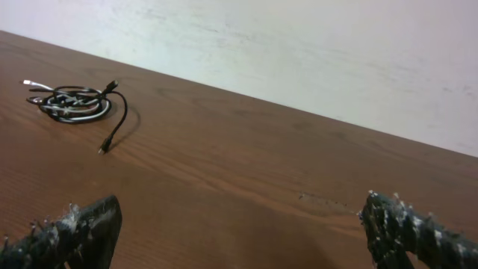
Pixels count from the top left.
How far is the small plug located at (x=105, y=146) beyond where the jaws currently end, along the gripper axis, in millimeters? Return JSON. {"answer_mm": 250}
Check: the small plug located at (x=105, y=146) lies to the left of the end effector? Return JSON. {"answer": true}
